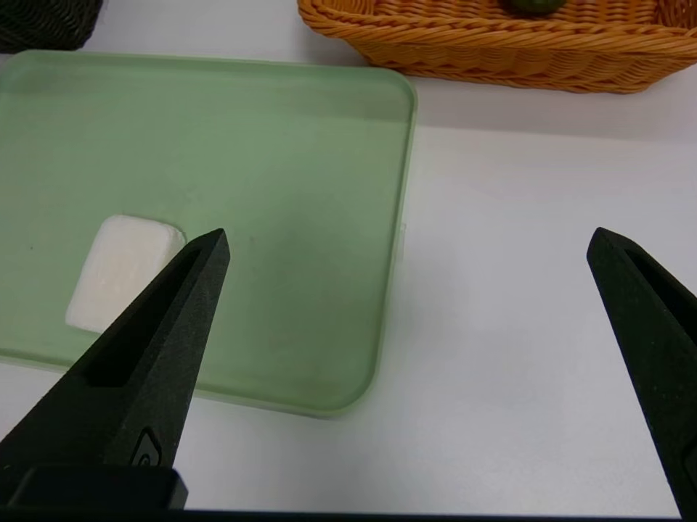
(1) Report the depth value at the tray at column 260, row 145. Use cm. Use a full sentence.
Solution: Measured from the camera, the tray at column 260, row 145 is 38.5 cm away.
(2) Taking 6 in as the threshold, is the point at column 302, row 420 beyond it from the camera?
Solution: yes
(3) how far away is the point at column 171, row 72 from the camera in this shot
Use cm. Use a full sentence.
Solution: The distance between the lens and the point at column 171, row 72 is 42.0 cm.
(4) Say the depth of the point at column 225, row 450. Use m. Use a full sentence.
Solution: The camera is separated from the point at column 225, row 450 by 0.314 m.
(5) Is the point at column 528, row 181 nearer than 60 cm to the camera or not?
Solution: yes
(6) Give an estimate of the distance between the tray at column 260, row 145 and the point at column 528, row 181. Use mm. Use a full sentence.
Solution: The distance from the tray at column 260, row 145 to the point at column 528, row 181 is 211 mm.
